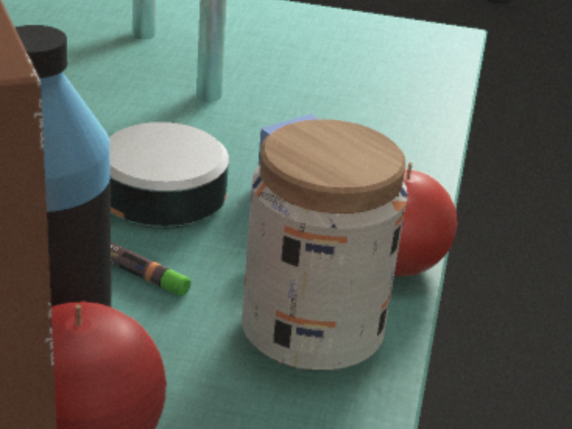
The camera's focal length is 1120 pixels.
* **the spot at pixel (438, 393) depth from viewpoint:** 180 cm
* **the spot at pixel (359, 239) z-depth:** 55 cm
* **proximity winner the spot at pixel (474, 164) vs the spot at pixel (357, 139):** the spot at pixel (357, 139)
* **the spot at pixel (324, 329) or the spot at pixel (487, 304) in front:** the spot at pixel (324, 329)
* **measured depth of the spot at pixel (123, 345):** 50 cm
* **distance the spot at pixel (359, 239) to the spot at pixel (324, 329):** 6 cm
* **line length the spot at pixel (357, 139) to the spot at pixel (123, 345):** 17 cm
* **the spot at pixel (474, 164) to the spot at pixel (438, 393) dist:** 77 cm
